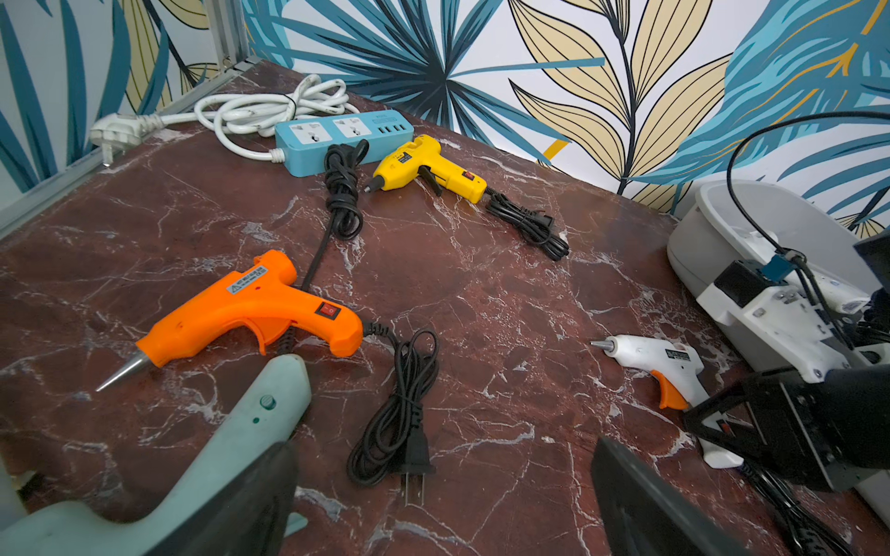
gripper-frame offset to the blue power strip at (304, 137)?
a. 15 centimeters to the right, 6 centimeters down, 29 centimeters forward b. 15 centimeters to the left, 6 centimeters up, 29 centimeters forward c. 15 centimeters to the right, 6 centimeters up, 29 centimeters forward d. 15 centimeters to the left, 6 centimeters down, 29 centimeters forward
b.
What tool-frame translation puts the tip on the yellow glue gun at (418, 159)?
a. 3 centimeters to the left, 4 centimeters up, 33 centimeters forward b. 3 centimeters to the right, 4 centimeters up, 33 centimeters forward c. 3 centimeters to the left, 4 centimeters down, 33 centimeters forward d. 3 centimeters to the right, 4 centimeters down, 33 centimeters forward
a.
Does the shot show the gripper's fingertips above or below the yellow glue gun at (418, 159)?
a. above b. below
b.
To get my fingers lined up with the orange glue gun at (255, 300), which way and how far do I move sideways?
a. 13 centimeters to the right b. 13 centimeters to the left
b.
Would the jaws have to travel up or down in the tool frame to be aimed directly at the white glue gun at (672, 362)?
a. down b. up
a.
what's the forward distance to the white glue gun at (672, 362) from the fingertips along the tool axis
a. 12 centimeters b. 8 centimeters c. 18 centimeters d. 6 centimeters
c.
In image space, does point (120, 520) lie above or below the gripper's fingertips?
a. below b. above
a.
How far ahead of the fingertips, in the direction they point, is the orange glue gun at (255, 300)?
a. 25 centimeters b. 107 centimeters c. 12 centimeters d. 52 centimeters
c.
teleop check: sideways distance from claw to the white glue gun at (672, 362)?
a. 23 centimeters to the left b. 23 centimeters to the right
b.
